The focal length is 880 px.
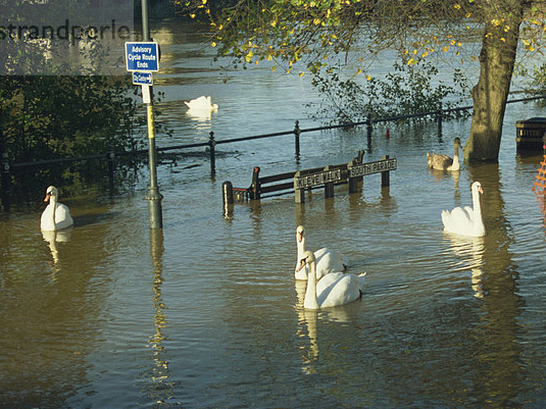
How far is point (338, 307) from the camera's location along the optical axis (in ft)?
38.6

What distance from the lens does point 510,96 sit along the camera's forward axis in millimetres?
43553

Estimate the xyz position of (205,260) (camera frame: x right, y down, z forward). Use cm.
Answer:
(-112, 93, 1467)

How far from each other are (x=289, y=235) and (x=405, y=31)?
7286 mm

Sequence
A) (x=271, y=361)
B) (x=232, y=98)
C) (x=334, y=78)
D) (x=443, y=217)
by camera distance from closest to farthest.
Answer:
(x=271, y=361), (x=443, y=217), (x=334, y=78), (x=232, y=98)

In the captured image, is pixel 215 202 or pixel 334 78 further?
pixel 334 78

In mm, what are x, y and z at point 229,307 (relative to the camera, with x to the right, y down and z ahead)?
(-597, 1402, 12026)

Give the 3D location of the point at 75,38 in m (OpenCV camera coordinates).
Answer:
(-5.00, -4.20, 22.39)

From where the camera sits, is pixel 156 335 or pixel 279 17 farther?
pixel 279 17

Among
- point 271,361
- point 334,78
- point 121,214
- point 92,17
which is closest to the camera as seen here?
point 271,361

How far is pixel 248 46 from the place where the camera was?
19.4m

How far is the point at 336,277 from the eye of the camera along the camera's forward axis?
1200cm

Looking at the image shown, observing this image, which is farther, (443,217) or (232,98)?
(232,98)

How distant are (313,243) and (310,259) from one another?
3.86 metres

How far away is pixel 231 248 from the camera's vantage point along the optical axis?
15473 mm

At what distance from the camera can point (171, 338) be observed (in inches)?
425

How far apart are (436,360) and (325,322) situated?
1905mm

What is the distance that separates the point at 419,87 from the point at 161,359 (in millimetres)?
25432

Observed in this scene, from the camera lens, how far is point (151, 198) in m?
16.8

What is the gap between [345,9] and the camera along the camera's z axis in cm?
2137

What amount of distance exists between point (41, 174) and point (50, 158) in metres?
0.50

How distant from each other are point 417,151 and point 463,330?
650 inches

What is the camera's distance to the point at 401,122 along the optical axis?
3359 cm
